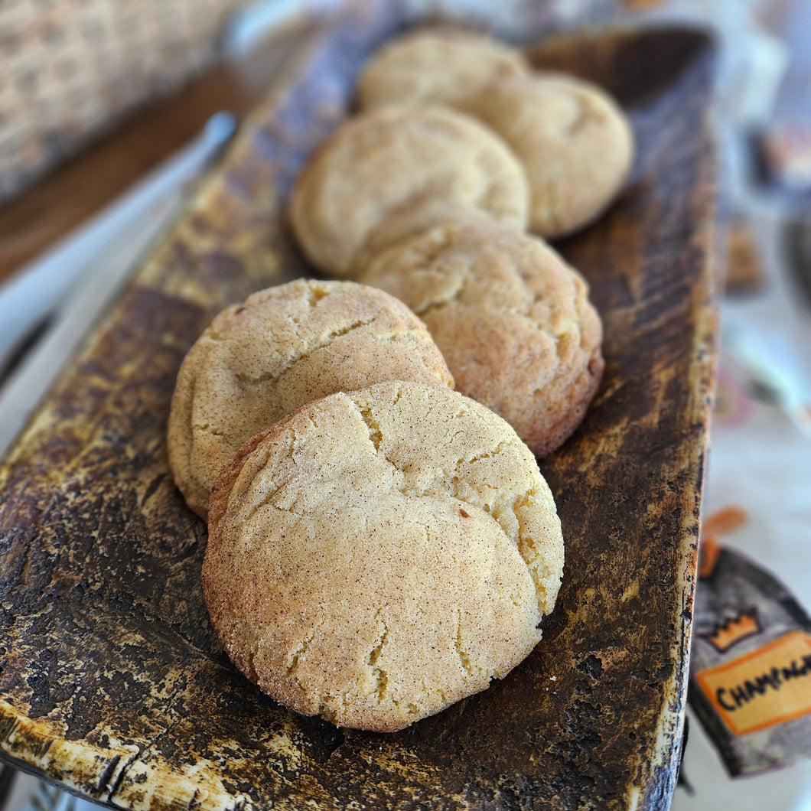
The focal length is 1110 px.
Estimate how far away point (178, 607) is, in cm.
25.8
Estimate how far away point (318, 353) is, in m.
0.269
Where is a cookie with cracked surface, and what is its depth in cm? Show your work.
Position in the image: (380, 555)
Edges: (215, 627), (545, 484)
Size in pixels = sqrt((545 - 215)^2 + (627 - 484)^2) = 360 px
Real size ≈ 7.8 cm
Depth = focal length * real size / size in pixels = 1110 * 7.8 / 360 = 24.1 cm
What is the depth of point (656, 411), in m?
0.281
